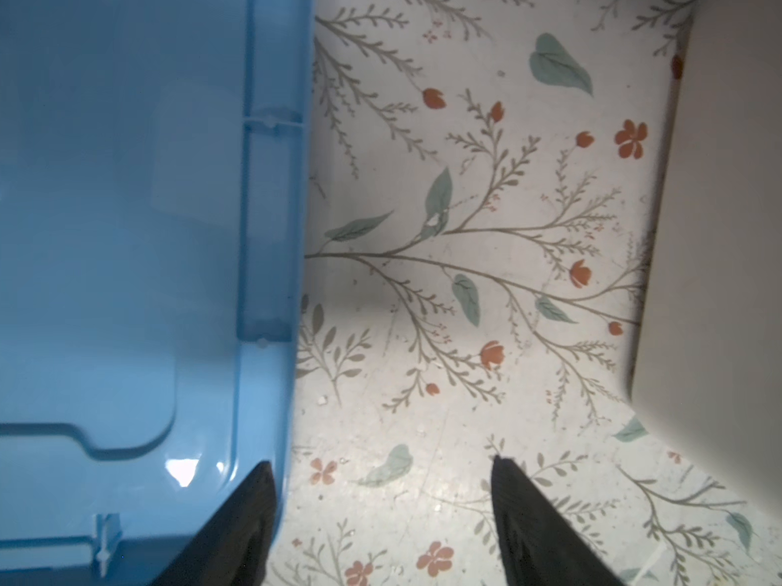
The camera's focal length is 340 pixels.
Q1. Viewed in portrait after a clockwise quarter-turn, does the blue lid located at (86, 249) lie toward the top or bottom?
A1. top

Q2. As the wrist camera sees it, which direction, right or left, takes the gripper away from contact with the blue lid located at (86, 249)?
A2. right

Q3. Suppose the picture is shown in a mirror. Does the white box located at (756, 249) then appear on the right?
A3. no

